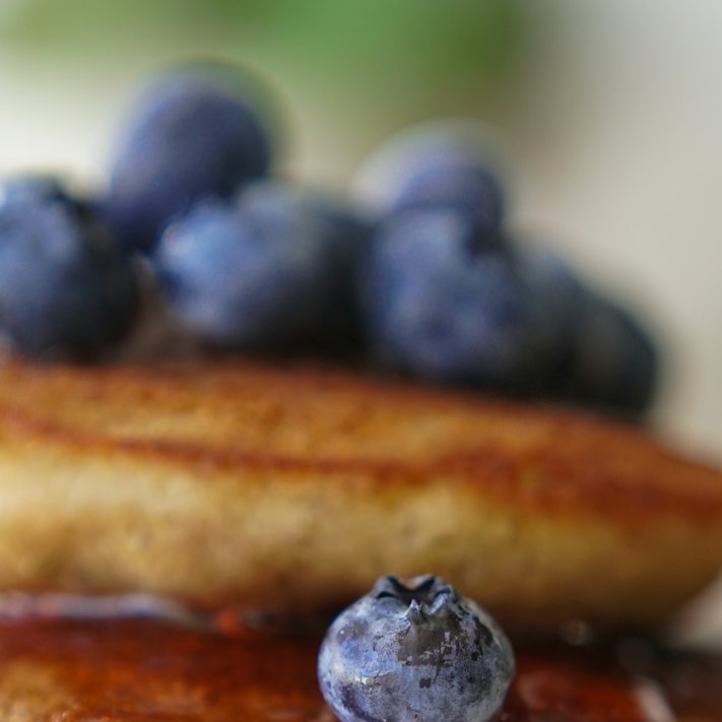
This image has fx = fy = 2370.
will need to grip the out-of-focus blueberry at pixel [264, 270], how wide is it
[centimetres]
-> 1.5 cm
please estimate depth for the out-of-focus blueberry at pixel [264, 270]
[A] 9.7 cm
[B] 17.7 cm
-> [B]
